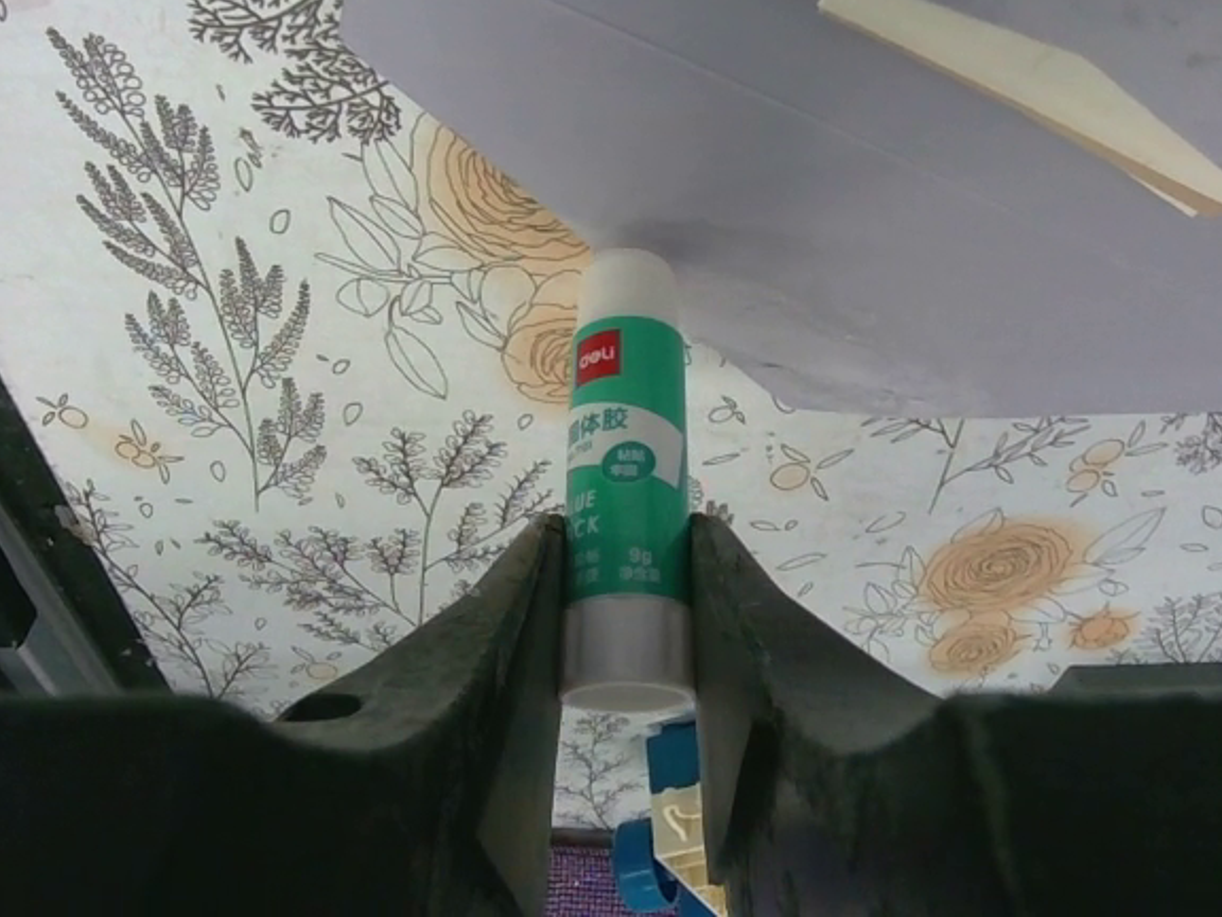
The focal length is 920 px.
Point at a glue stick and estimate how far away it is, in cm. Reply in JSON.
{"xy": [626, 631], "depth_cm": 12.5}
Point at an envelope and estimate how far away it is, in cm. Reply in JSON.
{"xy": [932, 268], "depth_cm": 18.0}
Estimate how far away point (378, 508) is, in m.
0.22
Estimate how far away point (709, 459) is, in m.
0.21
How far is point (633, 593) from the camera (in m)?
0.13
